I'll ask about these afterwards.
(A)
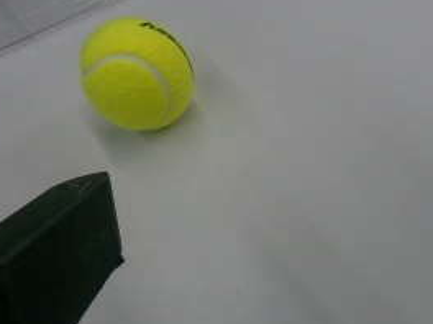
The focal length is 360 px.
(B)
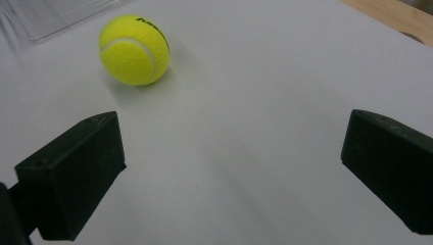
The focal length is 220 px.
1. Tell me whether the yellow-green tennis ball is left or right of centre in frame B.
left
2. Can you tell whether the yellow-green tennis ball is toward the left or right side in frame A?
left
